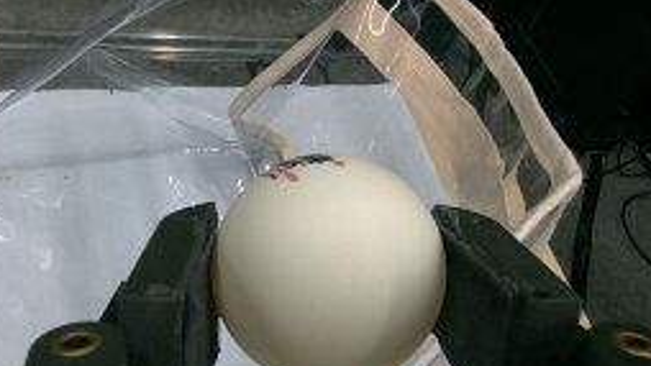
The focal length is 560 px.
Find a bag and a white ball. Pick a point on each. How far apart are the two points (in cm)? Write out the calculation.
Bag: at (1, 165), depth ≈ 34.8 cm
White ball: at (329, 252), depth ≈ 8.1 cm
Difference across the image ≈ 18.5 cm
Depth difference = 34.8 - 8.1 = 26.7 cm
Distance = sqrt(difference across the image^2 + depth difference^2) = sqrt(18.5^2 + 26.7^2) = 32.5 cm
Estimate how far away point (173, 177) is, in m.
0.381
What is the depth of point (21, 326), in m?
0.306
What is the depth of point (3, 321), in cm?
30.5
